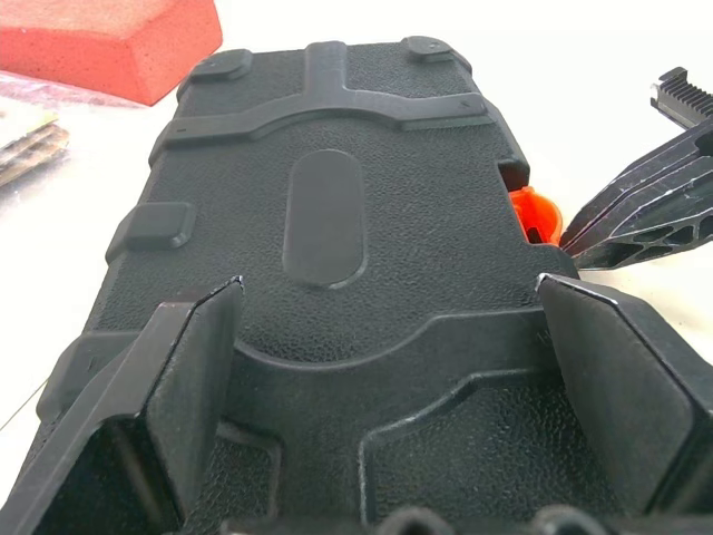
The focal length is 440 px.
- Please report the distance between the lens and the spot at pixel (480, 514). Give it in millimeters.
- 81 millimeters
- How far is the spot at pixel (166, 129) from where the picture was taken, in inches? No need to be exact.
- 6 inches
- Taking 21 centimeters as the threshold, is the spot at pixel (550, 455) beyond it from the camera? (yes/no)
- no
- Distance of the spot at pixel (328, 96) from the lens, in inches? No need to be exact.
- 6 inches
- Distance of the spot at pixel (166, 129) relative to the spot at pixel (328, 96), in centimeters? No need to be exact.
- 6 centimeters
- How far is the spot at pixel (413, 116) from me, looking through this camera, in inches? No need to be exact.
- 6 inches
